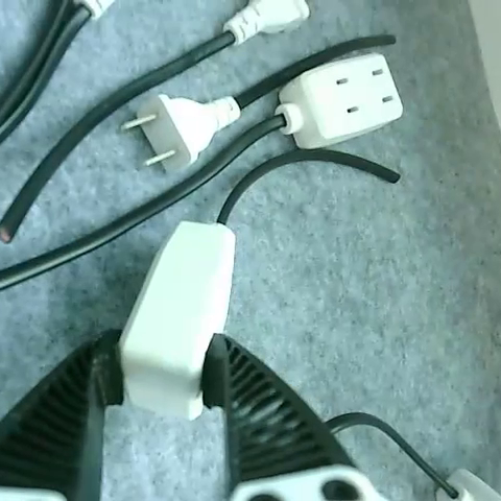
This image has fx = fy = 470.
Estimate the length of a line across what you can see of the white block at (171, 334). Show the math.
Real size ≈ 5.2 cm
Endpoints: (152, 410), (200, 223)
Apparent size = √((200 - 152)² + (410 - 223)²) = 193 px
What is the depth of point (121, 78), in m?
0.157
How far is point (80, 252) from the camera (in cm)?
13.8
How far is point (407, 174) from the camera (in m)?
0.234
